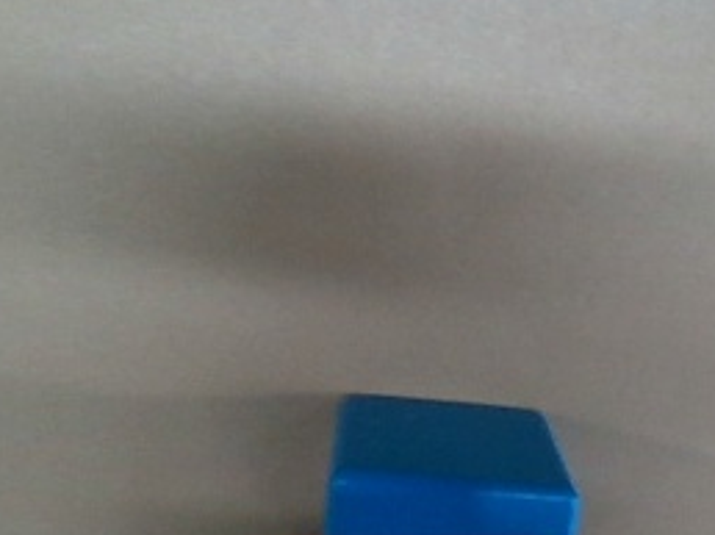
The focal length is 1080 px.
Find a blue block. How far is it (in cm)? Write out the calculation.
Location: (453, 472)
Opposite edges: (332, 459), (576, 497)
Apparent size = √((576 − 332)² + (497 − 459)²) = 247 px
Physical size ≈ 4.9 cm
Depth = focal length × physical size ÷ apparent size = 1080 × 4.9 ÷ 247 = 21.4 cm
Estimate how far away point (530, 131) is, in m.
0.23
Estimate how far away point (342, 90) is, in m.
0.23
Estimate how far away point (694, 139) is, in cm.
23.8
